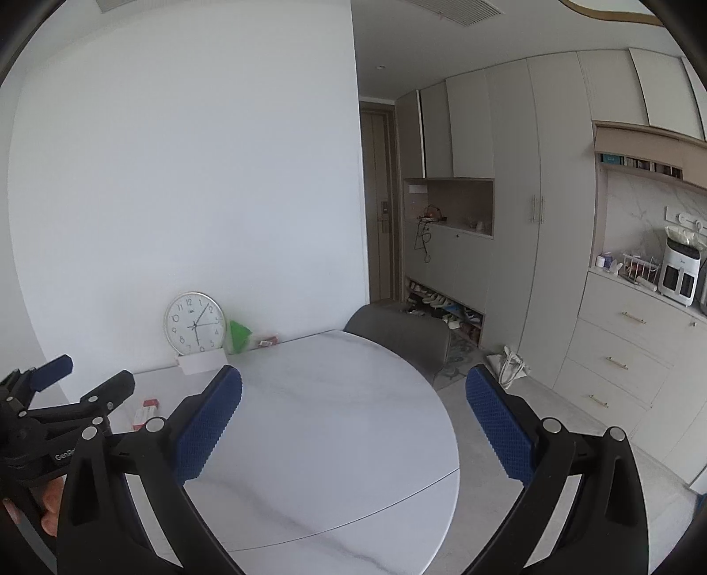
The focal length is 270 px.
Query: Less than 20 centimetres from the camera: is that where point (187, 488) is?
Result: Nope
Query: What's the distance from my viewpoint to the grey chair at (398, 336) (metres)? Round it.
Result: Depth: 1.06 metres.
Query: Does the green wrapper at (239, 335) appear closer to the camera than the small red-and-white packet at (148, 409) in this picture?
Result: Nope
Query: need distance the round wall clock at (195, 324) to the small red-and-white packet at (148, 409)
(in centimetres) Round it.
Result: Estimated: 37 centimetres.
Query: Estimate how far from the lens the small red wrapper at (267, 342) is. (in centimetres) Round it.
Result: The depth is 106 centimetres.
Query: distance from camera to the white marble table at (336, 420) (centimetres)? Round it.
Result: 70 centimetres.
